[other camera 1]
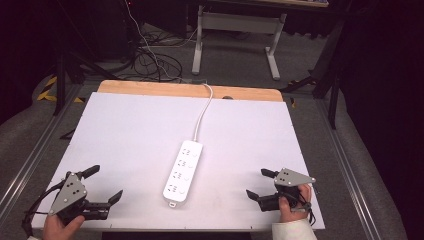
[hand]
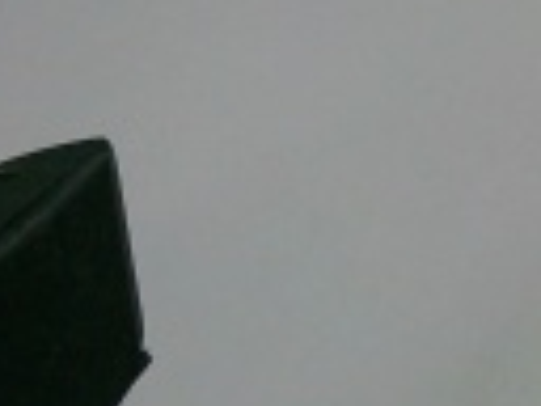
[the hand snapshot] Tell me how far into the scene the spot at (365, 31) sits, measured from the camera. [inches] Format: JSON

{"estimate_in": 13.3}

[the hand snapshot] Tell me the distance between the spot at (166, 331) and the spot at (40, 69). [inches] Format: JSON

{"estimate_in": 6.6}

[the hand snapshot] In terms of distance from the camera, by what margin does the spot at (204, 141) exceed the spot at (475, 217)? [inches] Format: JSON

{"estimate_in": 2.6}

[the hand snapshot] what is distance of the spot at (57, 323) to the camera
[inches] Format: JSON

{"estimate_in": 3.4}

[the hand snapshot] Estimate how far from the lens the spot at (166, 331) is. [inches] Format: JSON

{"estimate_in": 9.9}

